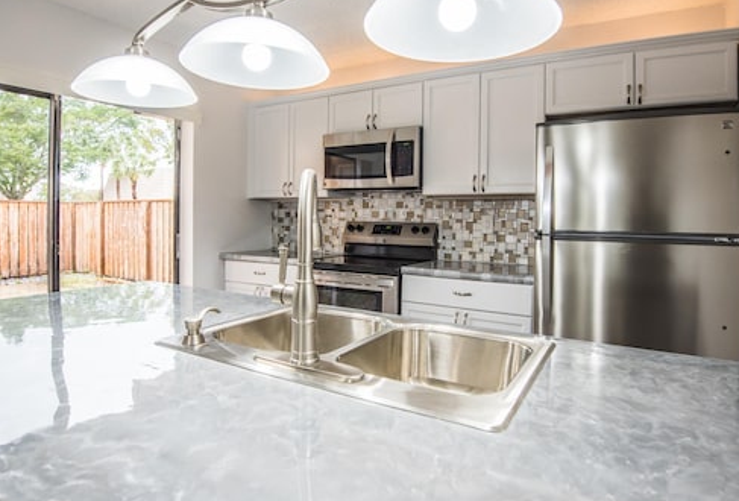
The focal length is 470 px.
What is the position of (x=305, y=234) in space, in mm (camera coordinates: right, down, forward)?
(-147, -36, 1085)

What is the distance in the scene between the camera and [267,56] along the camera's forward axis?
4.14 feet

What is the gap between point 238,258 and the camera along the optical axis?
12.3 ft

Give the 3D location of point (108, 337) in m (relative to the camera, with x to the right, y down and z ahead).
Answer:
(-0.67, 0.23, 1.20)

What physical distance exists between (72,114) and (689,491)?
337cm

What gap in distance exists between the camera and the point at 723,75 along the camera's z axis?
2414mm

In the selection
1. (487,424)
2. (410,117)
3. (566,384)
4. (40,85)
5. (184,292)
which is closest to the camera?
(487,424)

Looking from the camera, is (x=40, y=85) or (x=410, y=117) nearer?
(x=40, y=85)

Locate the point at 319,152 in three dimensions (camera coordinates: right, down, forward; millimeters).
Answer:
(-387, -748, 3644)

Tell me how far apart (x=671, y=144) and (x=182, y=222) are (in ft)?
10.5

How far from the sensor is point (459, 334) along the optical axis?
4.35ft

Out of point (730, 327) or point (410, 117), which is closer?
point (730, 327)

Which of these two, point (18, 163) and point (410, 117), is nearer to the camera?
point (18, 163)

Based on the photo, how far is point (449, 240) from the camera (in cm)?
342

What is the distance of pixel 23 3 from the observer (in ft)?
8.56

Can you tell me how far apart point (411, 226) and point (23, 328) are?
8.56 ft

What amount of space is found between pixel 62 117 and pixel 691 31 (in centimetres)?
372

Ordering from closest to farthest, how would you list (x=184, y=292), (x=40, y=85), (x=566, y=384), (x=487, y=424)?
(x=487, y=424) < (x=566, y=384) < (x=184, y=292) < (x=40, y=85)

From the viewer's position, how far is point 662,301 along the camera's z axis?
2.14 metres

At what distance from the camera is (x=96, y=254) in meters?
3.19

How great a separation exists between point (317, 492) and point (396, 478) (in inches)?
3.8

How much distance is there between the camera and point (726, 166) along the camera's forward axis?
2044 millimetres

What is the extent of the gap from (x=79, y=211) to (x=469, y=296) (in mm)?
2457
